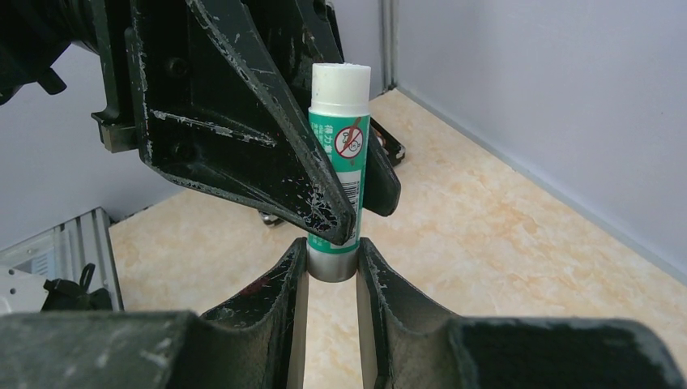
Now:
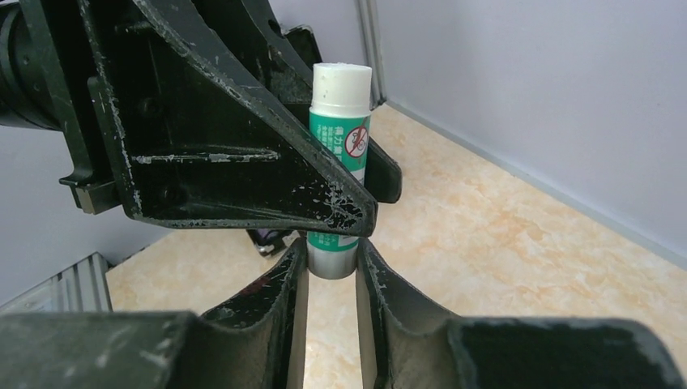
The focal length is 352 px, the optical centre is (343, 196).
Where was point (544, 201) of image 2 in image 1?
[541, 197]
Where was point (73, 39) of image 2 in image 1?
moved
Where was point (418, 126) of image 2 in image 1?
[426, 114]
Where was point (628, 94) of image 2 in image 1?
[635, 100]
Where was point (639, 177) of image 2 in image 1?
[634, 182]
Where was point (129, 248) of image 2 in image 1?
[132, 206]
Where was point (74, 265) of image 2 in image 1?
[77, 217]
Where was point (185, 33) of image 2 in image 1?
moved
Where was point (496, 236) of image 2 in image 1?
[492, 225]
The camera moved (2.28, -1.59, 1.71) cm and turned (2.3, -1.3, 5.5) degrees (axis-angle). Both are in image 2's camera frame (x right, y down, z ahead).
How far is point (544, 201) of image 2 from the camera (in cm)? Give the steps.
Match in image 1: (541, 197)
Lens distortion: small
Without the rotation = (541, 197) rotated by (-2.3, 1.3, -5.5) degrees = (551, 192)
Shift in y = 192 - 201 = -9 px, too small to triangulate
Estimated depth ~ 58.6 cm
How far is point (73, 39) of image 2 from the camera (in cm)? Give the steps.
Match in image 1: it moved, so can't triangulate
Estimated depth ~ 10.6 cm
